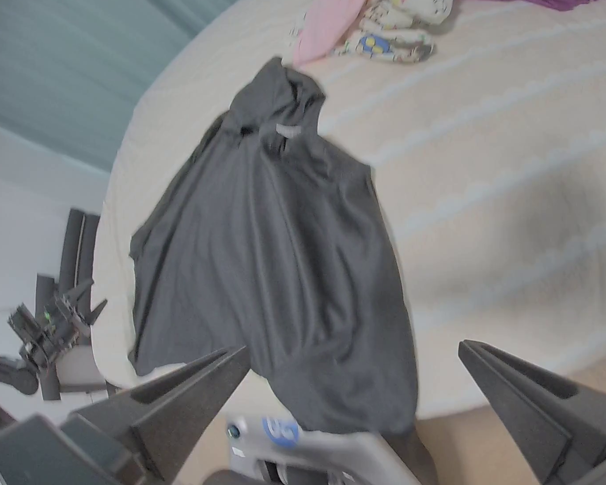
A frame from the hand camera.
lens-to-spot at [365, 369] distance	172 mm
depth reading for the spot at [329, 48]	262 mm
lens-to-spot at [267, 331] distance	234 mm
nearer the camera, the spot at [428, 120] or the spot at [152, 238]	The spot at [428, 120]
